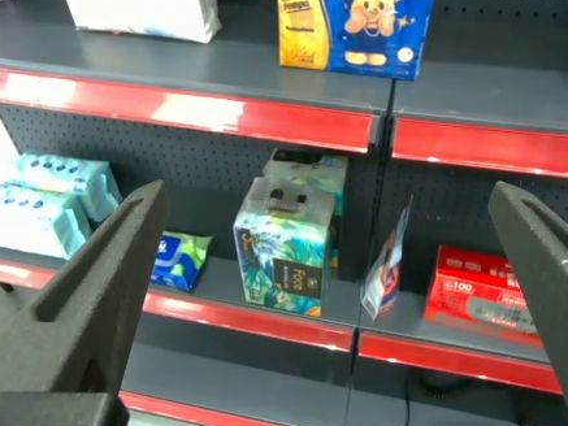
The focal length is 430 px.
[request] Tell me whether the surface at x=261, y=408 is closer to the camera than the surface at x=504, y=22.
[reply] nope
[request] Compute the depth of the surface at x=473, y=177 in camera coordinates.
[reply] It's 0.760 m away.
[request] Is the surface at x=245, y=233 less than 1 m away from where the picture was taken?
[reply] yep
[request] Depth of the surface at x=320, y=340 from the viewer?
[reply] About 0.709 m.
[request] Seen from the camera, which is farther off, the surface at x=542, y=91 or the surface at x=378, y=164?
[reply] The surface at x=378, y=164 is more distant.
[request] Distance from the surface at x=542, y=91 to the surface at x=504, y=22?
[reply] It comes to 0.205 m.
